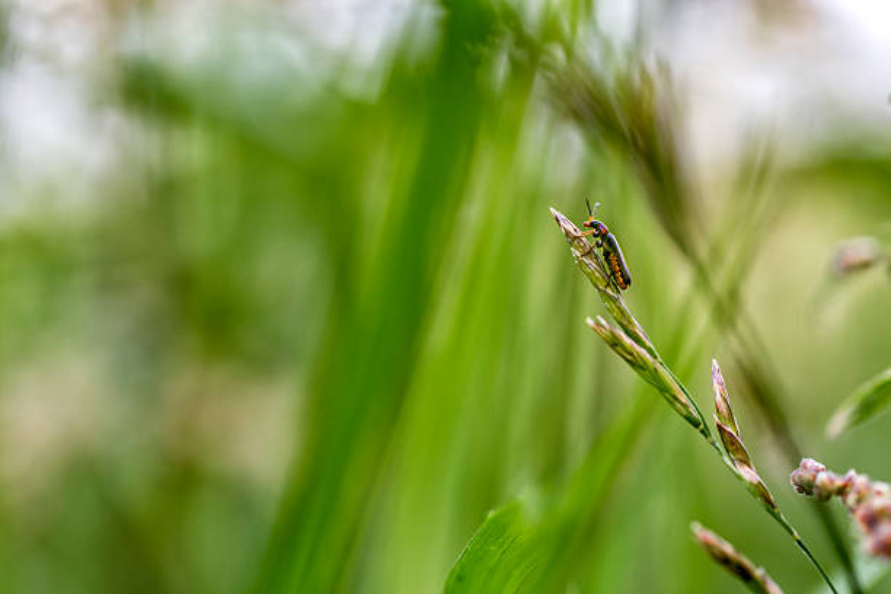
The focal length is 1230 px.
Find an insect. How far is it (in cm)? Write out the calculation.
Position in the image: (607, 249)
Edge pixels: (585, 198), (626, 287)
Size in pixels = √((626 − 585)² + (287 − 198)²) = 98 px
Real size ≈ 1.4 cm
Distance from the camera = focal length × real size / size in pixels = 1230 × 1.4 / 98 = 17.6 cm
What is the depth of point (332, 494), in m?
0.188
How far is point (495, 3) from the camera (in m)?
0.199
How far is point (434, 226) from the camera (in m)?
0.194
